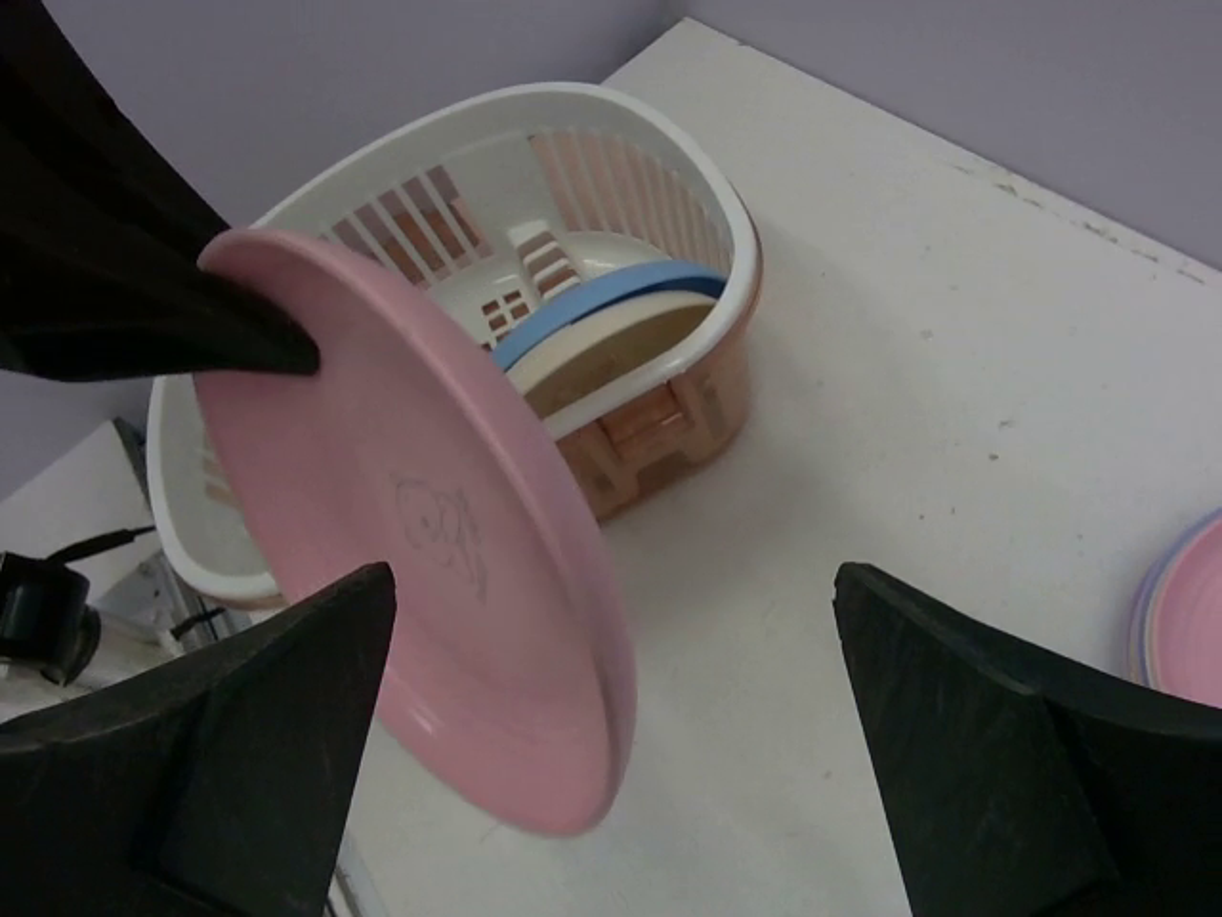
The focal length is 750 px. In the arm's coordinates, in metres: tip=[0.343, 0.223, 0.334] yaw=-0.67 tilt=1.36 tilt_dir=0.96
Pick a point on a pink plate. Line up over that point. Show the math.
Pink plate: pixel (405, 457)
Spot straight below the gripper: (773, 783)
Error right in the image ≈ -0.084 m
Error up in the image ≈ 0.071 m
Image right, in the arm's axes = (cos(yaw), sin(yaw)) = (cos(-0.67), sin(-0.67)) = (0.784, -0.621)
Image up, in the arm's axes = (-sin(yaw), cos(yaw)) = (0.621, 0.784)
Move = error right * image right + error up * image up = -0.084 * (0.784, -0.621) + 0.071 * (0.621, 0.784) = (-0.022, 0.108) m
Goal = tip + move = (0.343, 0.223) + (-0.022, 0.108) = (0.321, 0.331) m
Distance to move = sqrt((-0.022)^2 + 0.108^2) = 0.110 m
Lined up already (within 0.02 m)? 0.110 >= 0.02, so no
